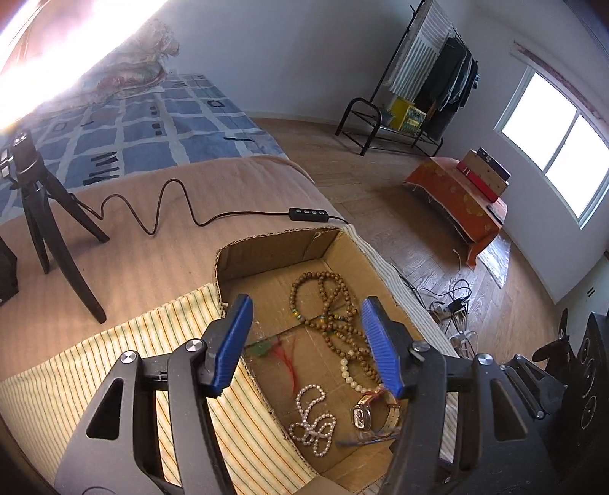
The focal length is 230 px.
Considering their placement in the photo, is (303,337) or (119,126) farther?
(119,126)

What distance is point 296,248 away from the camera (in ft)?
0.942

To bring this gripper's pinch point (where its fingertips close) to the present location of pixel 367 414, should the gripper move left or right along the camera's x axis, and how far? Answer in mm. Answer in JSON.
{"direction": "right", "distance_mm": 61}

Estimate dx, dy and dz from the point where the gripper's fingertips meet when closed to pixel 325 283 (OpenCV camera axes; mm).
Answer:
(26, 21, 173)

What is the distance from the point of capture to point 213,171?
0.398m

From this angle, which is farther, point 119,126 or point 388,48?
point 388,48

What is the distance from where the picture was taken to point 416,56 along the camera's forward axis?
123.2 centimetres

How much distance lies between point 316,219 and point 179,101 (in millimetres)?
699

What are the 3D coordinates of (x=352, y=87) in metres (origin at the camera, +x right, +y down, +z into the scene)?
(0.409, -1.338, 1.708)

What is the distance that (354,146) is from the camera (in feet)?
5.715

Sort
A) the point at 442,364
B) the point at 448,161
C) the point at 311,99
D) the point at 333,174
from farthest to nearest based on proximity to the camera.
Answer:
the point at 311,99 → the point at 448,161 → the point at 333,174 → the point at 442,364

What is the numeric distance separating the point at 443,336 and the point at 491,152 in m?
2.973

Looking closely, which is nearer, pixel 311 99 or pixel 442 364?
pixel 442 364

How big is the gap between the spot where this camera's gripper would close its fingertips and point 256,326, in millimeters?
129

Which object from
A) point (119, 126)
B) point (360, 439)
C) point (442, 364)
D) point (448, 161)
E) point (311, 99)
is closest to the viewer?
point (442, 364)

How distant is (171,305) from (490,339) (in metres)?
1.296

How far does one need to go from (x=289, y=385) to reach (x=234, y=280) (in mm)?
132

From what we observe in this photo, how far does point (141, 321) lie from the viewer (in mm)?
191

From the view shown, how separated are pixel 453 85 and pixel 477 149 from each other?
116.9 cm

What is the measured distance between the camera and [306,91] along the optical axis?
1562 mm

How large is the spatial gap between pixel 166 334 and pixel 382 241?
95.1 centimetres

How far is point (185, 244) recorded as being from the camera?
11.14 inches

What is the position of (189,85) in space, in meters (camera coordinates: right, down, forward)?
(-0.536, -0.719, 0.811)

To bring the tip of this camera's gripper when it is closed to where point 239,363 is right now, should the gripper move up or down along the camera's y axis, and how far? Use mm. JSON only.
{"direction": "down", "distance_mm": 87}

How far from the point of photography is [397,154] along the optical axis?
209.4 cm

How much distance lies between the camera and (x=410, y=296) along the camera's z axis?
1.214ft

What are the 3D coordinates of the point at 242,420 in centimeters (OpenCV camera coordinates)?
(-5.9, 16.9, 16.7)
